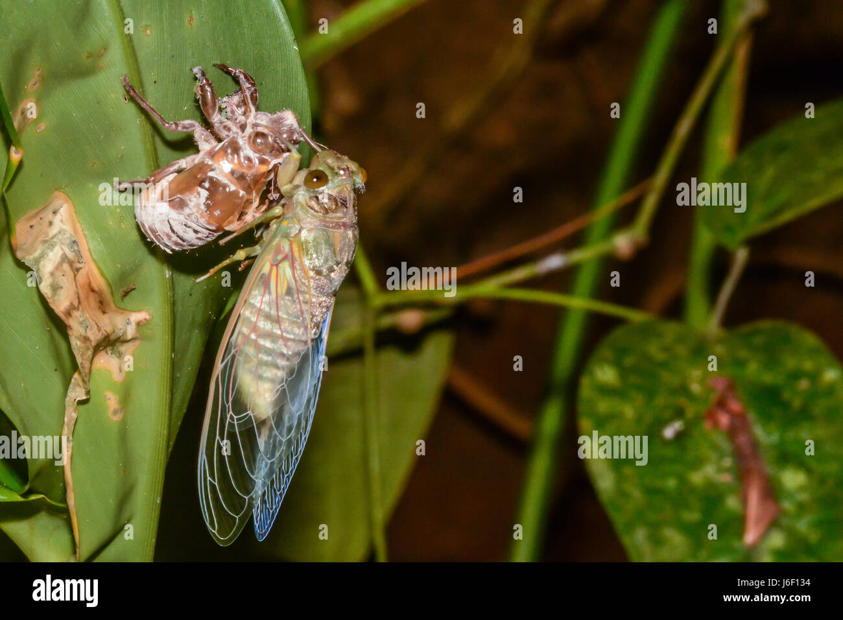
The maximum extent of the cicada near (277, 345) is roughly 4.6 cm.
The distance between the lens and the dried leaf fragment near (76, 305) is 9.4 cm.
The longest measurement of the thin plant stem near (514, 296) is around 3.7 cm.
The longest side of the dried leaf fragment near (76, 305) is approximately 3.3 cm.
